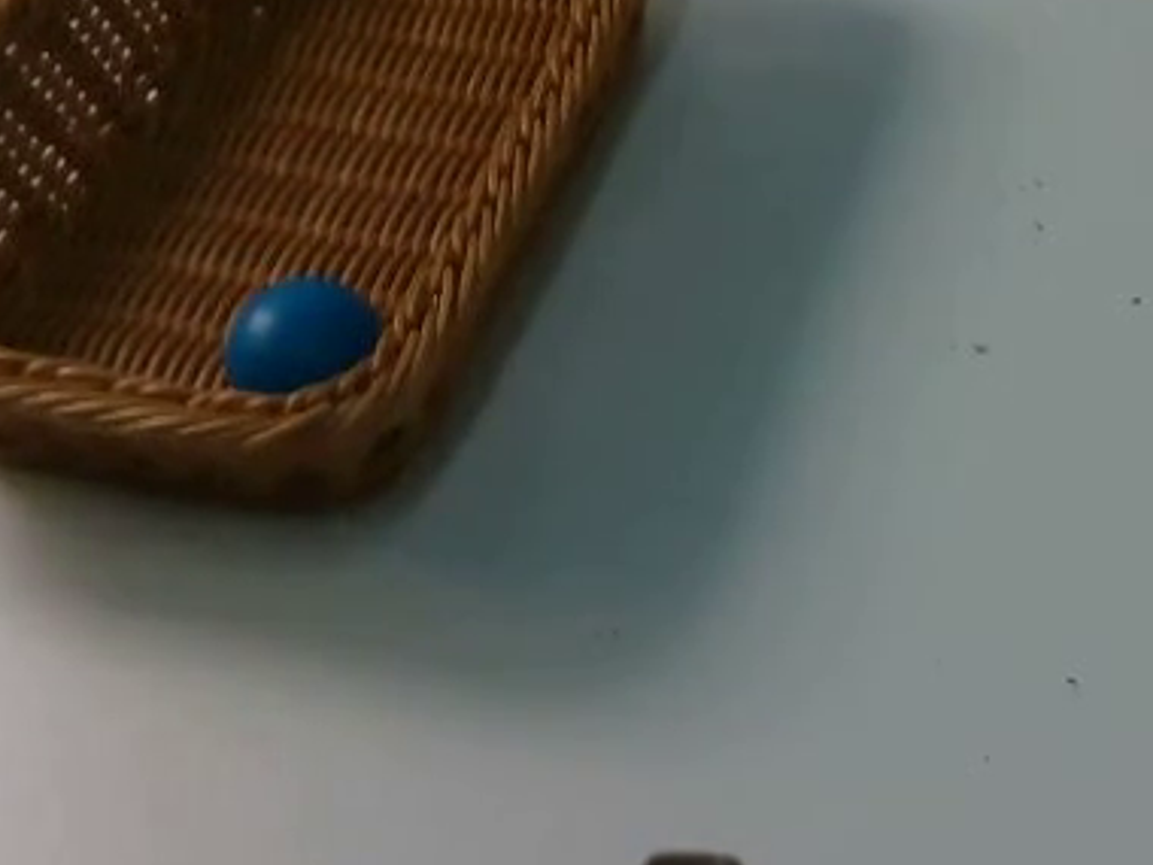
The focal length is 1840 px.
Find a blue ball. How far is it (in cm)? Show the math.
Position in the image: (304, 332)
Endpoints: (227, 358), (370, 306)
Apparent span = √((370 - 227)² + (358 - 306)²) = 152 px
Actual span ≈ 3.9 cm
Depth = focal length · actual span / apparent span = 1840 · 3.9 / 152 = 47.2 cm
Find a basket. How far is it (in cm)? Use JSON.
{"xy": [317, 31], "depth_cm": 63.1}
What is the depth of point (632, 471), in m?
0.496
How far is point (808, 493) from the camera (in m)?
0.488
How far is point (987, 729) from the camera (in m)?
0.436
